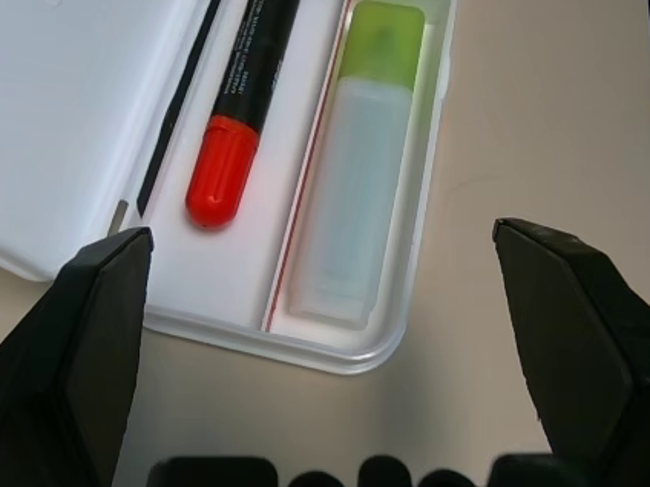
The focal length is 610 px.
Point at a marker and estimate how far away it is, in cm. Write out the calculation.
Position in the image: (232, 137)
Endpoints: (227, 67), (275, 82)
Span in the image = √((275 - 227)² + (82 - 67)²) = 50 px
Real span ≈ 1.6 cm
Distance = focal length × real span / span in the image = 610 × 1.6 / 50 = 19.5 cm
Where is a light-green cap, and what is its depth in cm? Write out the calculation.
Position in the image: (385, 37)
Endpoints: (346, 37), (419, 49)
Span in the image = √((419 - 346)² + (49 - 37)²) = 74 px
Real span ≈ 2.5 cm
Distance = focal length × real span / span in the image = 610 × 2.5 / 74 = 20.6 cm
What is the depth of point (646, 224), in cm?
19.2
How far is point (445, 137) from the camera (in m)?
0.206
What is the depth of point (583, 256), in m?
0.096
